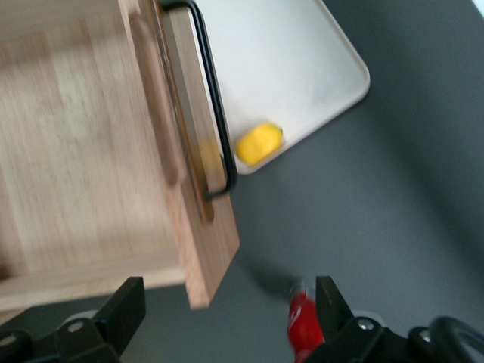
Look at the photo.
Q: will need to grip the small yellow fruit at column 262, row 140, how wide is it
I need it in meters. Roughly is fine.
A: about 0.05 m
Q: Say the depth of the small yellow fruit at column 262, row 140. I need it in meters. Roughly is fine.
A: about 0.45 m
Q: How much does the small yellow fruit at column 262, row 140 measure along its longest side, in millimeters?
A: about 80 mm
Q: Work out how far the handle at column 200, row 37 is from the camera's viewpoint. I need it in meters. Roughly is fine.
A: about 0.23 m
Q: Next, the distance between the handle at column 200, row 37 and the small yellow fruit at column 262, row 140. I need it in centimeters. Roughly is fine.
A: about 24 cm
